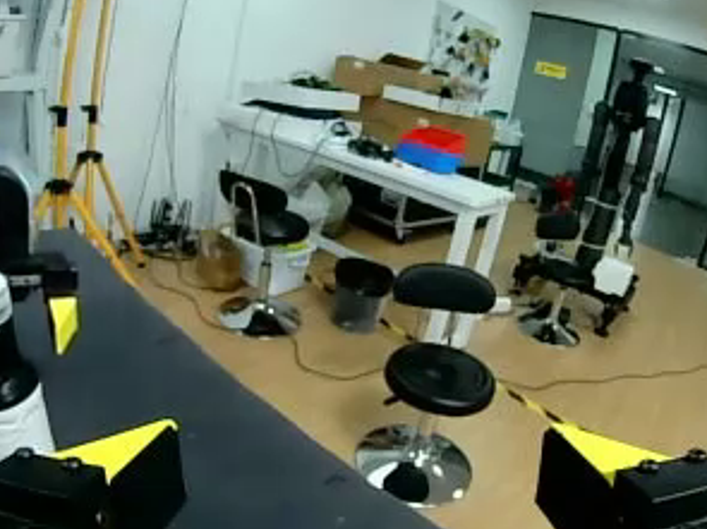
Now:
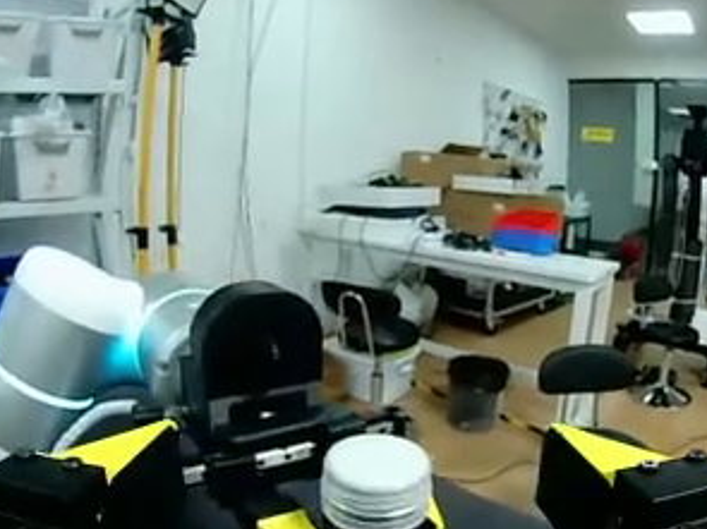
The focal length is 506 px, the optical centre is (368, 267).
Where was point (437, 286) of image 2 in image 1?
[353, 189]
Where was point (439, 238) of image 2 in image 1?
[344, 142]
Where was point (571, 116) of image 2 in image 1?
[528, 47]
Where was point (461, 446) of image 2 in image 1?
[338, 343]
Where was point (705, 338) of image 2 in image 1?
[603, 285]
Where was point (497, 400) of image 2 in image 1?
[379, 305]
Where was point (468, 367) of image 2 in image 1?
[354, 269]
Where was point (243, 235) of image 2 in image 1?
[166, 120]
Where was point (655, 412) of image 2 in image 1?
[540, 348]
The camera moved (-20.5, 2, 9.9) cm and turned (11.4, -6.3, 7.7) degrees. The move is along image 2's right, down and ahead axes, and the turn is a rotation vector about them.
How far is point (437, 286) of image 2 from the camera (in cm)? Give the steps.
Match in image 1: (353, 189)
Lens distortion: small
With the camera's turn undone = (353, 189) rotated by (-11.4, 6.3, -7.7) degrees = (405, 289)
Shift in x = 405 - 437 = -32 px
Pixels from centre = 405 - 368 = 37 px
Depth = (focal length × move right - pixels from centre × move ahead) / shift = (506 × (-20.5) - 37 × 9.9) / (-32) = (-10373 - 366.3) / (-32) = -10739.3 / (-32) = 335.6 cm
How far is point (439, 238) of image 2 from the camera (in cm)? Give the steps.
Match in image 1: (344, 142)
Lens distortion: small
With the camera's turn undone = (344, 142) rotated by (-11.4, 6.3, -7.7) degrees = (390, 245)
Shift in x = 390 - 439 = -49 px
Pixels from centre = 390 - 368 = 22 px
Depth = (focal length × move right - pixels from centre × move ahead) / shift = (506 × (-20.5) - 22 × 9.9) / (-49) = (-10373 - 217.8) / (-49) = -10590.8 / (-49) = 216.1 cm
